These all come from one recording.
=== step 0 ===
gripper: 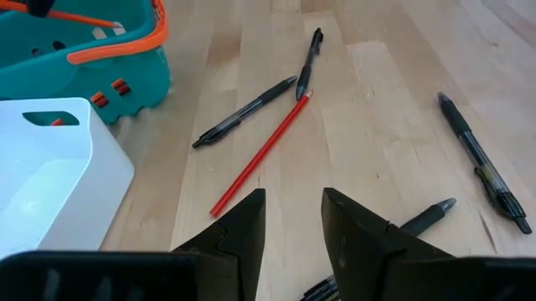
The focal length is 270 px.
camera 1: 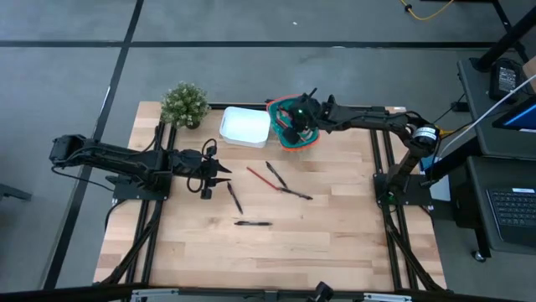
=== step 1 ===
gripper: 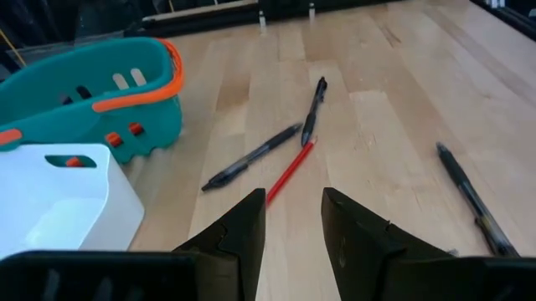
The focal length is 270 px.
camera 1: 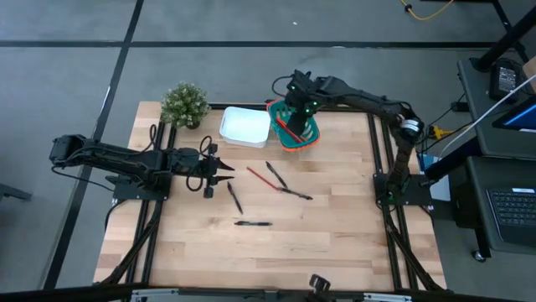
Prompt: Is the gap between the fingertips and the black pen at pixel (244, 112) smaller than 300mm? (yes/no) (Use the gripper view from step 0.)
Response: yes

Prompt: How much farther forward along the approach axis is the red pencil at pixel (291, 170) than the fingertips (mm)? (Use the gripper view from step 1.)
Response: ~172mm

